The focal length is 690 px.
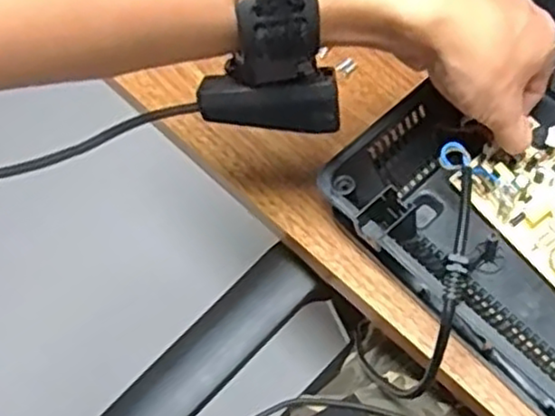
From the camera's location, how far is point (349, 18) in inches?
12.91

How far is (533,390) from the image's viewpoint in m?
0.383

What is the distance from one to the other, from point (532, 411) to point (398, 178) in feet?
0.550

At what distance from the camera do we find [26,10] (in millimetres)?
297

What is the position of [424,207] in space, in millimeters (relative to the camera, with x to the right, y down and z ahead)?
(95, -1, 441)

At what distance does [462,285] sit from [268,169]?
0.542 ft

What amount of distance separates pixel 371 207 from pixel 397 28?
4.27 inches

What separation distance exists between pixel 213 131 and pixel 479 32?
23.0cm

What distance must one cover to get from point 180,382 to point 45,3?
1.015 ft

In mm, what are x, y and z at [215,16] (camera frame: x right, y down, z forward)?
(-23, -79, 319)

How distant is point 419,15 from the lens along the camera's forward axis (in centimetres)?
32.6

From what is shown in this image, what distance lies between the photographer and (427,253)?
0.417m

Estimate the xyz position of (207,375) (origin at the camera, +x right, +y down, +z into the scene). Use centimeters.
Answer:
(-5.1, 12.7, 52.9)

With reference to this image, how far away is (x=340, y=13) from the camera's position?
325 millimetres

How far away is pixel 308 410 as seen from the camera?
53.2 centimetres

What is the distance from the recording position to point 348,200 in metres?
0.411

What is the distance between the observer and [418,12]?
327 mm
